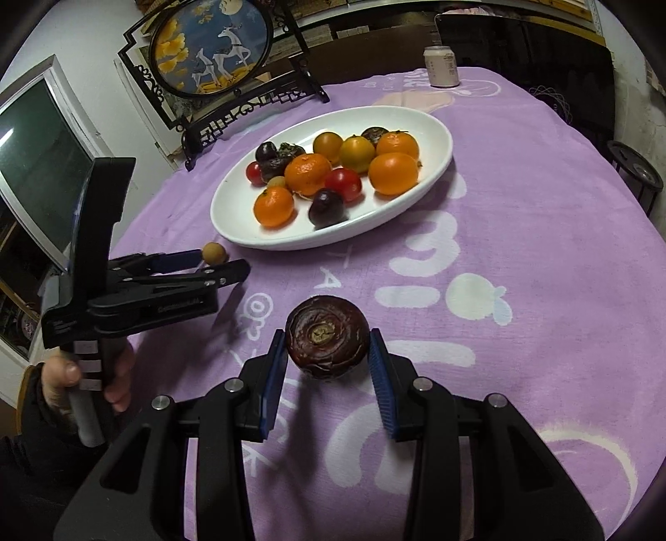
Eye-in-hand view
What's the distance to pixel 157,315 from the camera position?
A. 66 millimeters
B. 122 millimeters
B
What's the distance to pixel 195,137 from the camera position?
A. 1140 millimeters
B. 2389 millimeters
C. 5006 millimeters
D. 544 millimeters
D
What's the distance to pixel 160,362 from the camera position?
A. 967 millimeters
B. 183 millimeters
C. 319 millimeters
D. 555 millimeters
B
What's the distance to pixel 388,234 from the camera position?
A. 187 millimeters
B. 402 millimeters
A
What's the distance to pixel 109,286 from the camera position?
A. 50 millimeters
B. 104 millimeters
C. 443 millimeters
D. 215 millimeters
B
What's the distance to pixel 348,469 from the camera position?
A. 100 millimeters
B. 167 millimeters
A
